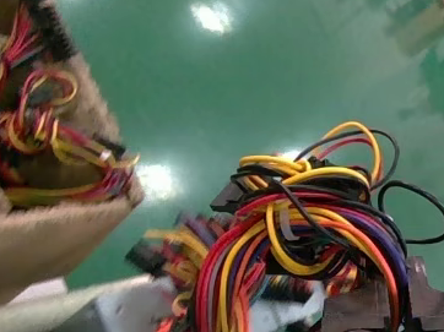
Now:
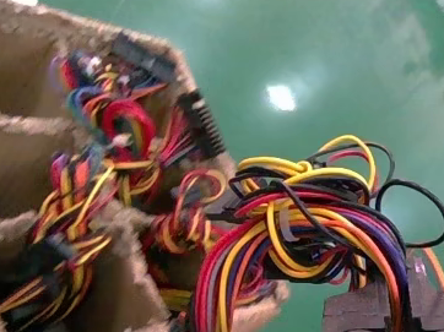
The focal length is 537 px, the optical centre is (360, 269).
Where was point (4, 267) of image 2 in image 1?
out of view
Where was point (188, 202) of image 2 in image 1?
[35, 102]
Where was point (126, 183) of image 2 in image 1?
out of view
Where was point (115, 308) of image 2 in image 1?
out of view
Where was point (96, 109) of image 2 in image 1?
out of view
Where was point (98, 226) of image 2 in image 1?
out of view
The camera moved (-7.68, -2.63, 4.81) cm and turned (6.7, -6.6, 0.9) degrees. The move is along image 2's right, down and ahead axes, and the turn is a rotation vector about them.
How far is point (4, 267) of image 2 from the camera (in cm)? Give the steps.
In image 1: out of view, so can't triangulate
Estimated depth ≈ 34.3 cm
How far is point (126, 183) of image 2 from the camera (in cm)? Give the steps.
In image 1: out of view, so can't triangulate
Estimated depth ≈ 40.5 cm
